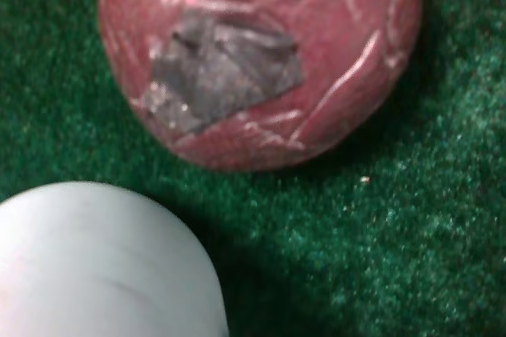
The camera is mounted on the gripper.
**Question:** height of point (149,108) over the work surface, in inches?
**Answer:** 1.9 inches

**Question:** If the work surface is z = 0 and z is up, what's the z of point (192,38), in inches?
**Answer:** 2.1 inches

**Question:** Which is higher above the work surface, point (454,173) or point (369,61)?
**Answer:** Point (369,61)

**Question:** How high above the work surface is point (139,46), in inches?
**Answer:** 2.0 inches

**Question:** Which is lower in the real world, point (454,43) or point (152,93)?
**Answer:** Point (454,43)

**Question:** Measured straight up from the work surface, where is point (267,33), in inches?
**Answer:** 2.1 inches

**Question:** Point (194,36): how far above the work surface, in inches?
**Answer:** 2.1 inches

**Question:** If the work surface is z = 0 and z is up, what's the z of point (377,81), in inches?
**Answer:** 1.8 inches

